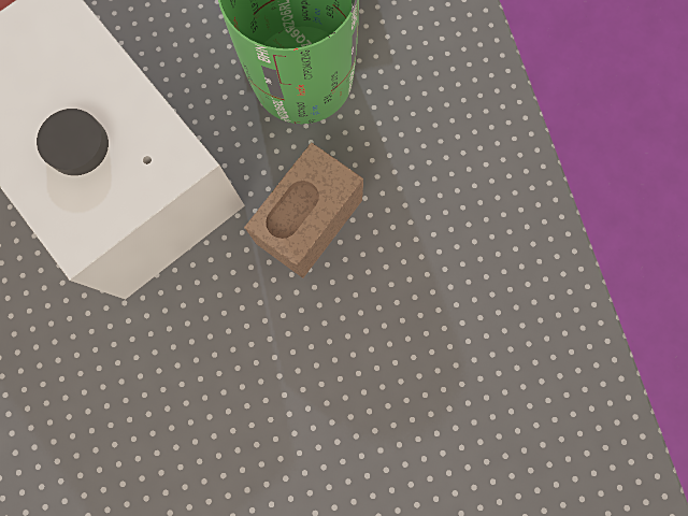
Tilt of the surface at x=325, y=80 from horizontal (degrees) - 89°
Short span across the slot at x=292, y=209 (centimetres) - 1.9 centimeters
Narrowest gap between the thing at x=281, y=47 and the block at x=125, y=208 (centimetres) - 4.8 centimeters
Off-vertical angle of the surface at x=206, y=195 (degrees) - 0°
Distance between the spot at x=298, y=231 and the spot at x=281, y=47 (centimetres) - 14.0 centimeters
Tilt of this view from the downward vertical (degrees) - 11°
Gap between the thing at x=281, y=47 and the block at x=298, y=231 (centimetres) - 2.8 centimeters
